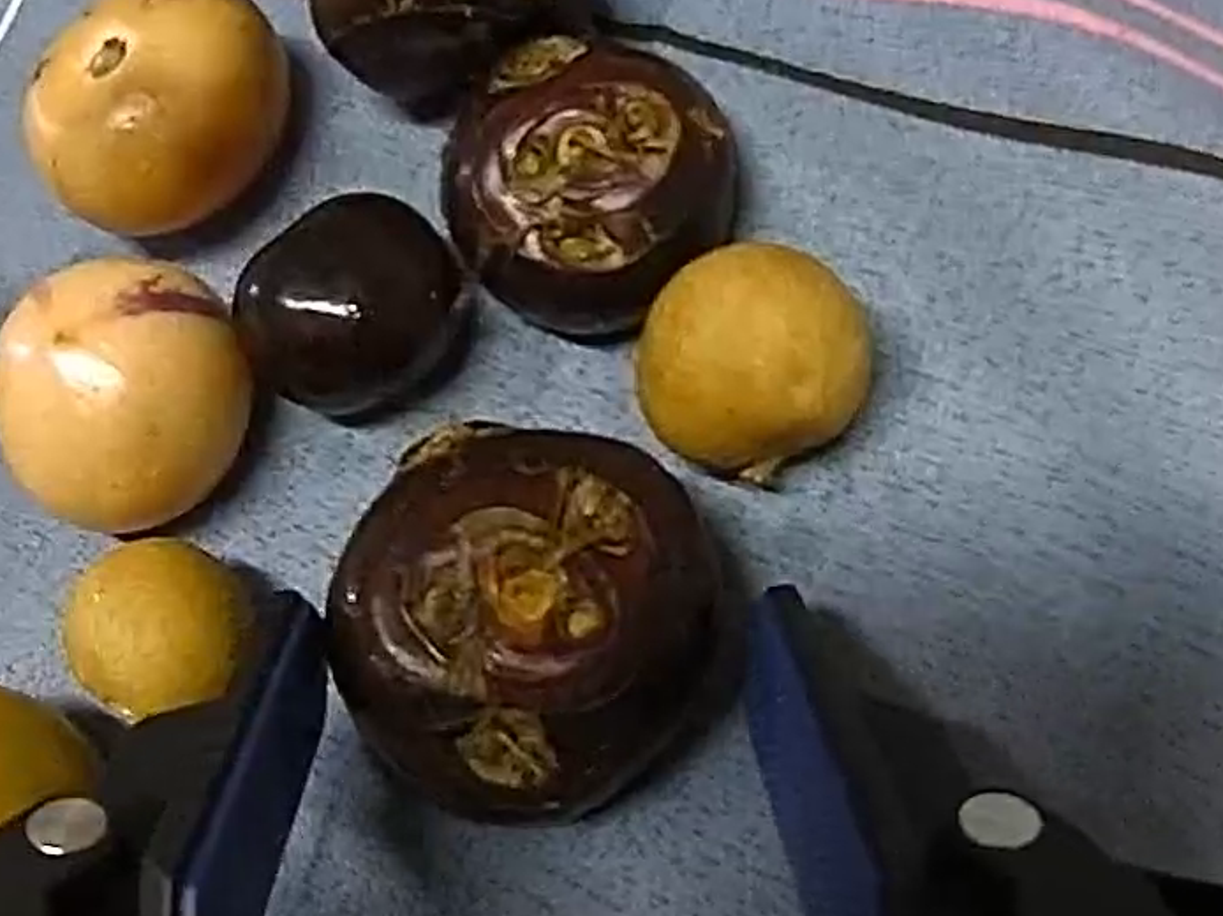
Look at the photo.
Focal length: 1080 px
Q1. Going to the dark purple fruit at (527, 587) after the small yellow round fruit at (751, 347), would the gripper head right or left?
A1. Left.

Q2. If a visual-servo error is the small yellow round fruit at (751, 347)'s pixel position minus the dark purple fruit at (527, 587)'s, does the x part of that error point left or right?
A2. Right.

